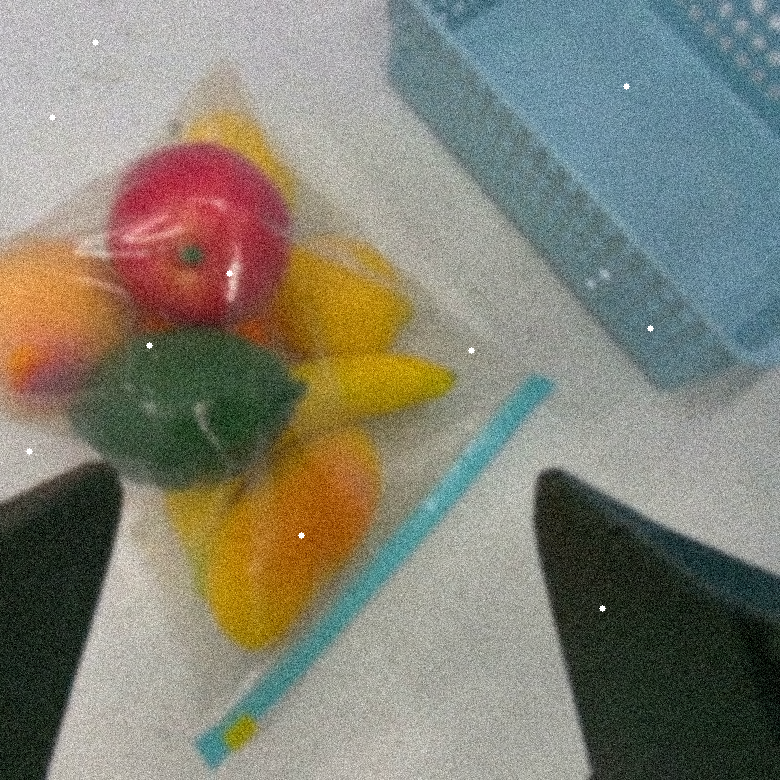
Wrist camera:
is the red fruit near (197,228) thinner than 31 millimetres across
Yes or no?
No
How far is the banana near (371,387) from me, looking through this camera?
343 millimetres, roughly.
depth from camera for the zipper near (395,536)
Estimated at 358 millimetres.
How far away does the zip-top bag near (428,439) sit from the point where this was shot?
Roughly 398 millimetres from the viewpoint.
